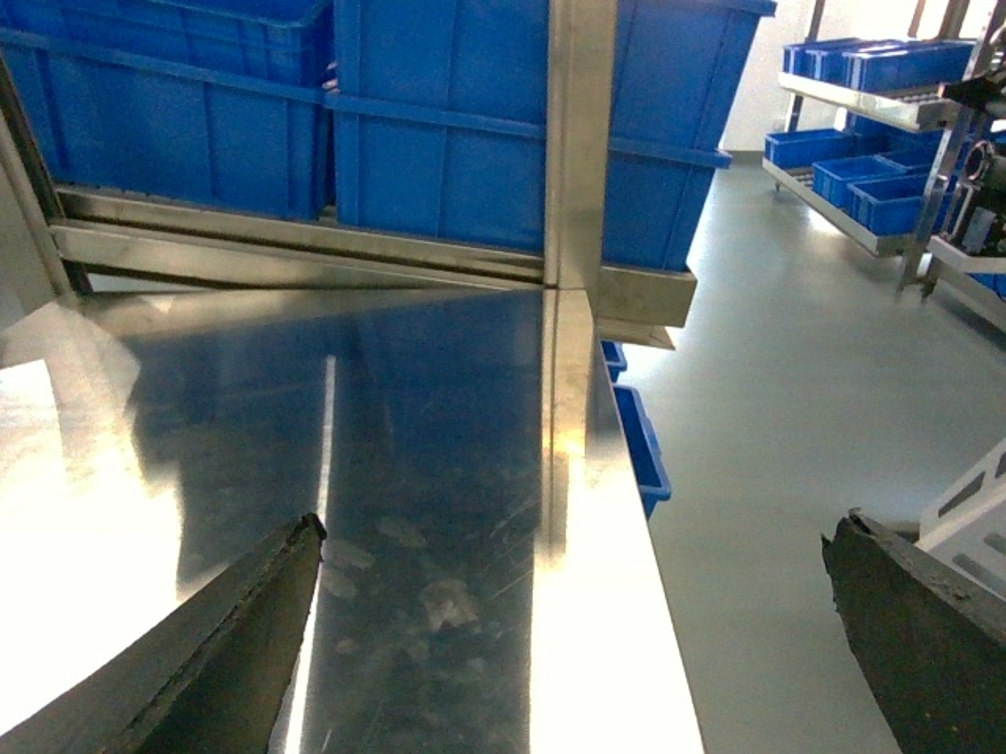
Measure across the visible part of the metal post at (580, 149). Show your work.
Actual size ≈ 6.1 cm
Edges: (547, 148), (605, 150)
Size in the image = sqrt((605 - 547)^2 + (150 - 148)^2) = 58 px
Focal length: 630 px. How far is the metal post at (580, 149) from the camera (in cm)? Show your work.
Distance from the camera = focal length * actual size / size in the image = 630 * 6.1 / 58 = 66.3 cm
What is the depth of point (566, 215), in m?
0.695
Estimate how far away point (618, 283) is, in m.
0.796
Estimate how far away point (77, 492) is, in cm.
42.1
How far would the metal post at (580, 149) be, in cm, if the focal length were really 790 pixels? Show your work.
Distance from the camera = focal length * actual size / size in the image = 790 * 6.1 / 58 = 83.1 cm
